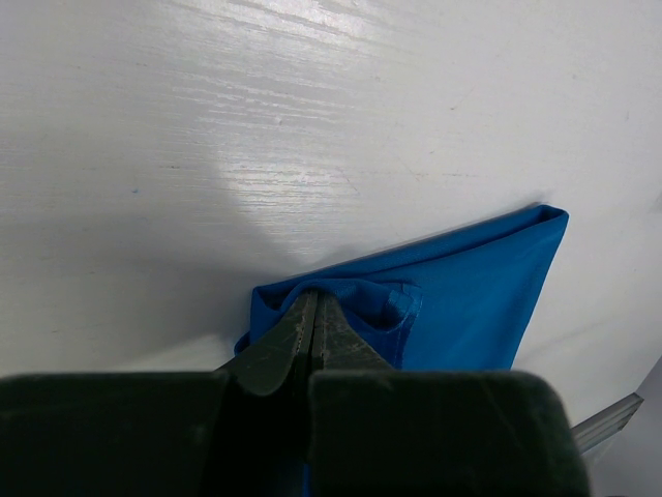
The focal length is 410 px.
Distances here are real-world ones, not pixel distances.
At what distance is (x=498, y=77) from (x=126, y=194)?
0.132 metres

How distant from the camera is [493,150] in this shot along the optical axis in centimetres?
16.7

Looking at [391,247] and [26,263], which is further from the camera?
[391,247]

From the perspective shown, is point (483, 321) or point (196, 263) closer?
point (196, 263)

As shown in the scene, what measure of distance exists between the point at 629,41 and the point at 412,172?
4.82 inches

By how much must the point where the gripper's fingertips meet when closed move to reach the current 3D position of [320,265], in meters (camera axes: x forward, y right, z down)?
(0.000, 0.001, -0.012)

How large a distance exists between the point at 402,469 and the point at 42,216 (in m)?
0.103

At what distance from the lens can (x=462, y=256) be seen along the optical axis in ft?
0.605

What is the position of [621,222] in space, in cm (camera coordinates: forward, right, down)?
(26.8, 19.2, -2.2)

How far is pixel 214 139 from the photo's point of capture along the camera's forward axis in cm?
10.8

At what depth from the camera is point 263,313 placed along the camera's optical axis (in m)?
0.139

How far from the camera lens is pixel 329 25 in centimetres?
10.8

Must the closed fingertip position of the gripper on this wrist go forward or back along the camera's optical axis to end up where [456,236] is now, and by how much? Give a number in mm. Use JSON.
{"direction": "forward", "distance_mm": 30}

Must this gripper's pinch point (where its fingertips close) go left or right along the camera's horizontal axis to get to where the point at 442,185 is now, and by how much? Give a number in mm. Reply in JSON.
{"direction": "right", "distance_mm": 49}

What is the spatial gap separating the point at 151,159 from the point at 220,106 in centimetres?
2.2

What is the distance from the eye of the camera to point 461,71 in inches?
5.44

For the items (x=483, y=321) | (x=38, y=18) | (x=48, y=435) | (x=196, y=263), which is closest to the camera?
(x=48, y=435)

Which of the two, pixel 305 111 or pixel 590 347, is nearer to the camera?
pixel 305 111

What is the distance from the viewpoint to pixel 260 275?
0.452 feet

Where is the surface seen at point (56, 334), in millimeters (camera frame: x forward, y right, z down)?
(112, -78, 23)

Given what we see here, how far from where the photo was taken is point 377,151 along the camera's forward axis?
137 mm

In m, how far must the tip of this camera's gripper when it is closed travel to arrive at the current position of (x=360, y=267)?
0.021

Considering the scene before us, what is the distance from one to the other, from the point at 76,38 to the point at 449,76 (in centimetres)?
10.8

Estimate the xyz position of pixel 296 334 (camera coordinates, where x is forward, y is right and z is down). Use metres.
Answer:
(0.099, -0.009, 0.020)

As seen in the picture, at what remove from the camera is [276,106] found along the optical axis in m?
0.112

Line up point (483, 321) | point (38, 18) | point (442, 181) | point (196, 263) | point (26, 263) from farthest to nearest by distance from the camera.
point (483, 321) > point (442, 181) > point (196, 263) > point (26, 263) > point (38, 18)
